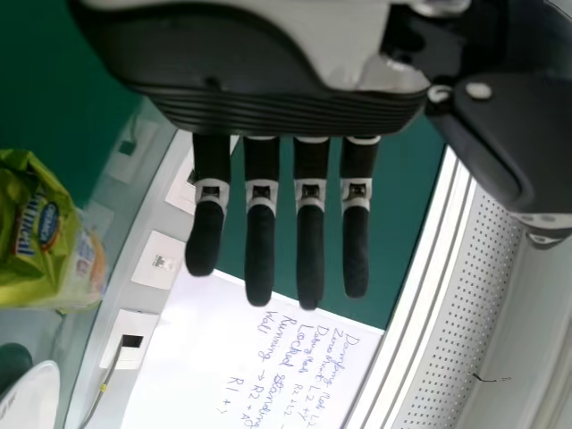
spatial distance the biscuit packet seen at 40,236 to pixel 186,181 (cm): 35.1
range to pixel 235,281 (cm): 51.1
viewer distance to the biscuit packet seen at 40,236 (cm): 8.8
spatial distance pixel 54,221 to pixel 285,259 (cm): 47.2
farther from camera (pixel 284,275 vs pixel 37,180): pixel 284,275
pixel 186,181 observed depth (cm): 43.1
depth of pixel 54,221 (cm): 9.1
